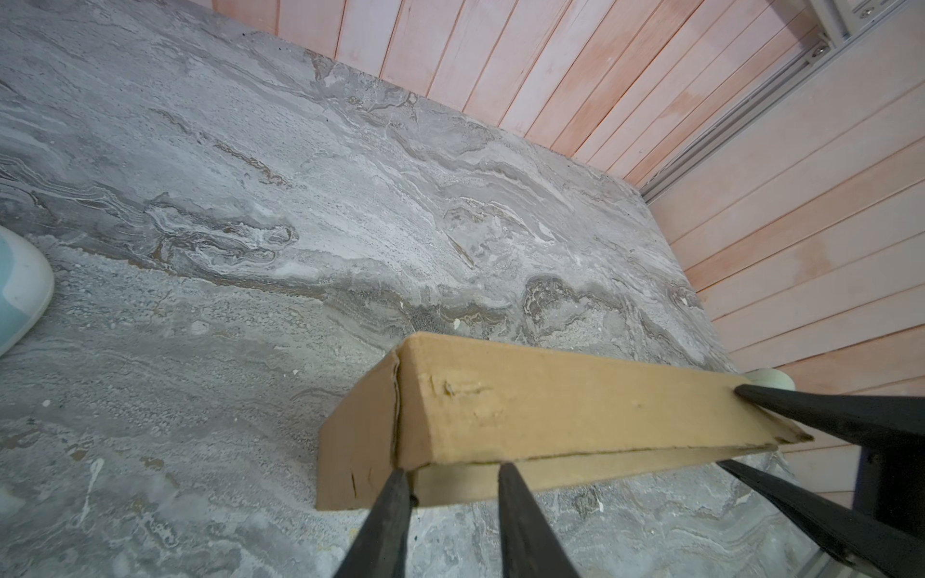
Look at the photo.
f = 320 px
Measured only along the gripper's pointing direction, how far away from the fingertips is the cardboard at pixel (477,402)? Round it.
2 centimetres or so.
